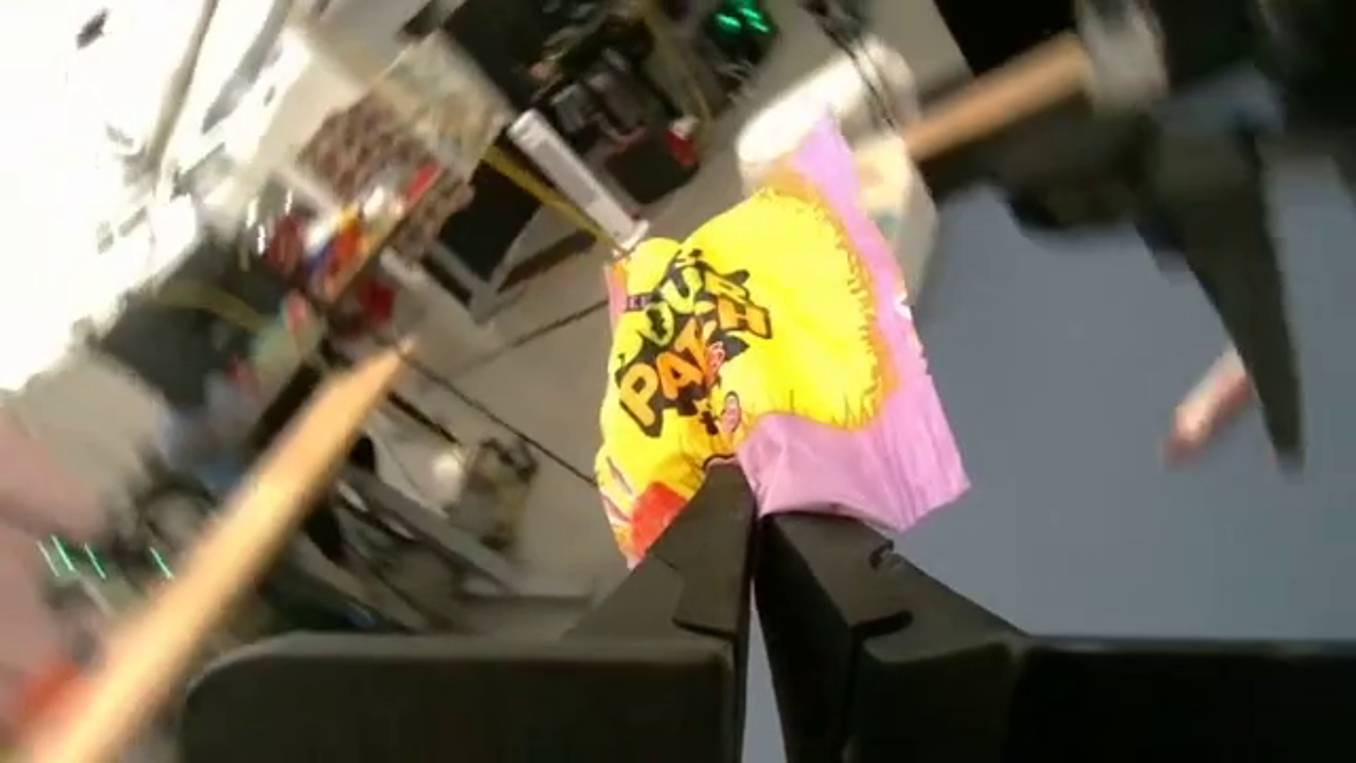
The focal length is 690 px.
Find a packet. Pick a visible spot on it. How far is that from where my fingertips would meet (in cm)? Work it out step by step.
Where the fingertips would meet: at (746, 507), depth ≈ 11.0 cm
Packet: at (765, 363), depth ≈ 10.5 cm
Forward = object depth - fingertip depth = 10.5 - 11.0 = -0.5 cm
Right of the fingertips ≈ 0.3 cm
Down from the fingertips ≈ -2.3 cm
Distance = √(forward² + right² + down²) = √((-0.5)² + 0.3² + (-2.3)²) = 2.4 cm
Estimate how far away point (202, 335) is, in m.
2.495
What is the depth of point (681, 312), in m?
0.116
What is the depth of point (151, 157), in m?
3.575
